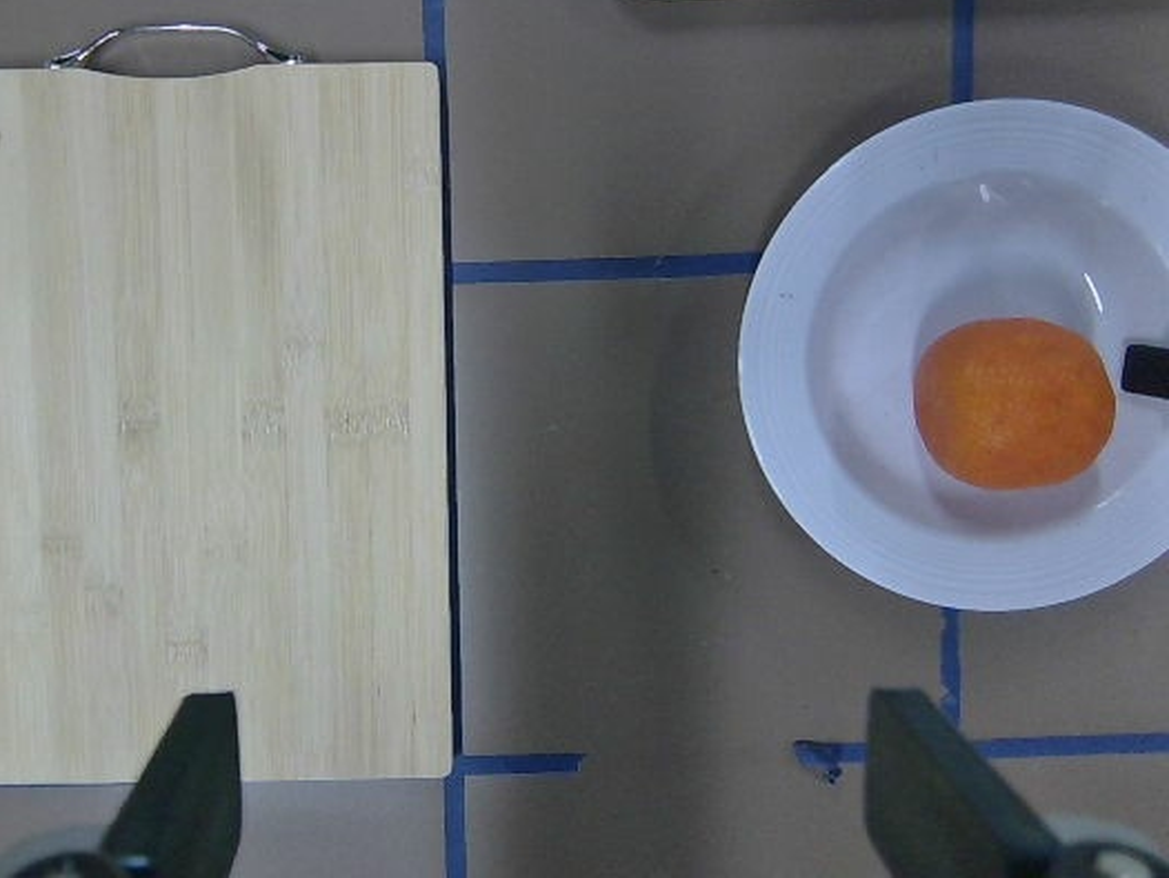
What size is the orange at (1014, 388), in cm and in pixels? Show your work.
Physical size ≈ 7.1 cm
Endpoints: (1014, 318), (1014, 487)
Size in pixels = 487 - 318 = 169 px
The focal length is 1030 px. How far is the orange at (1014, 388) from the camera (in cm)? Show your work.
Depth = focal length * physical size / size in pixels = 1030 * 7.1 / 169 = 43.3 cm
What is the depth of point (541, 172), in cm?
47.3
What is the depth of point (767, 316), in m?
0.449
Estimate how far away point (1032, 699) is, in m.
0.496
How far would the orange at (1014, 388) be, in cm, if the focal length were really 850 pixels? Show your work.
Depth = focal length * physical size / size in pixels = 850 * 7.1 / 169 = 35.7 cm
